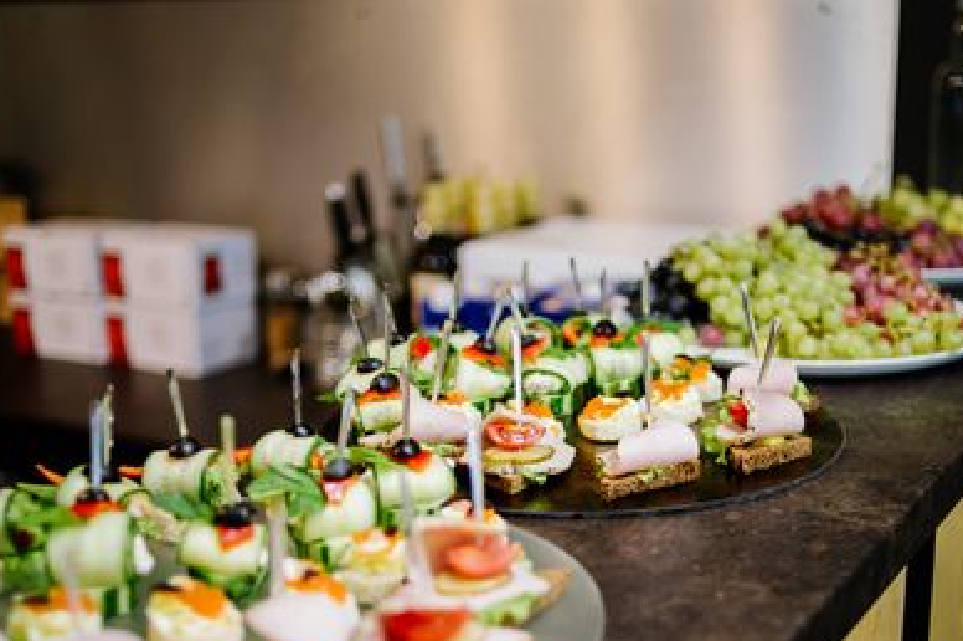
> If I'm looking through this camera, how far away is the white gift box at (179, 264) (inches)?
The depth of the white gift box at (179, 264) is 86.4in.
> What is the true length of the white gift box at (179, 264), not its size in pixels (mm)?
Judging from the image, the white gift box at (179, 264) is about 152mm long.
